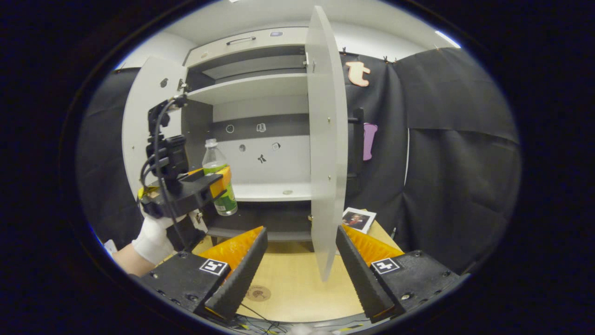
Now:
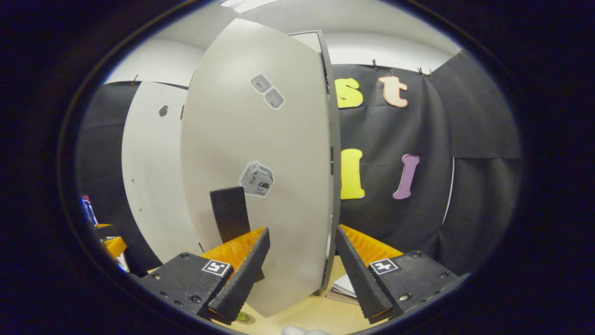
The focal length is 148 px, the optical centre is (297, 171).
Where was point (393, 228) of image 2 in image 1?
[360, 187]
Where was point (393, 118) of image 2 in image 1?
[355, 95]
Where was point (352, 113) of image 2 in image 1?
hidden
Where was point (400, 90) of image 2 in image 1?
[364, 73]
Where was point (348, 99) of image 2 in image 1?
hidden
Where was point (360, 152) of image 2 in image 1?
hidden
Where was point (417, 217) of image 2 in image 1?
[380, 177]
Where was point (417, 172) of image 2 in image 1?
[376, 138]
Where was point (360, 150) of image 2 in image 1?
hidden
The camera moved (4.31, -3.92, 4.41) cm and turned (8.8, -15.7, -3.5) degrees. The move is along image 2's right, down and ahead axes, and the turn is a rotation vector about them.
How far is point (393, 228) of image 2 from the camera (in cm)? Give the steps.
Same point in image 1: (360, 187)
Lens distortion: too large to triangulate
Estimated depth ≈ 30.2 cm
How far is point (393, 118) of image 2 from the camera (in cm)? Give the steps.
Same point in image 1: (355, 95)
Lens distortion: too large to triangulate
Estimated depth ≈ 28.2 cm
